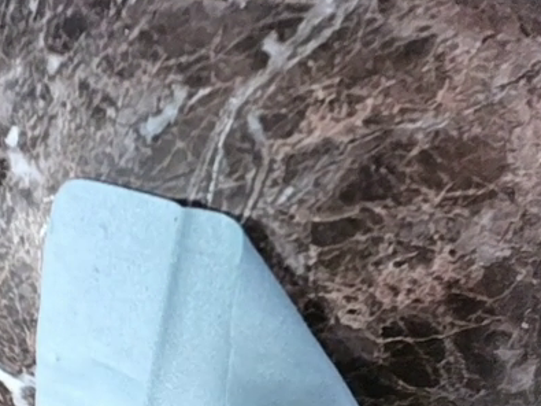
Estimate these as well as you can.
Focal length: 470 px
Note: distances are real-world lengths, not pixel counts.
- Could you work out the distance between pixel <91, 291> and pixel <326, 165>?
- 7.0 centimeters
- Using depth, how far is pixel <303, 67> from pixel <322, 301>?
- 5.3 centimeters
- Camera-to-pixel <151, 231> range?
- 11.4 centimeters
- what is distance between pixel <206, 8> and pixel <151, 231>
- 5.6 centimeters
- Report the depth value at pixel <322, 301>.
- 10.7 centimeters
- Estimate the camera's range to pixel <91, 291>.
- 11.9 centimeters
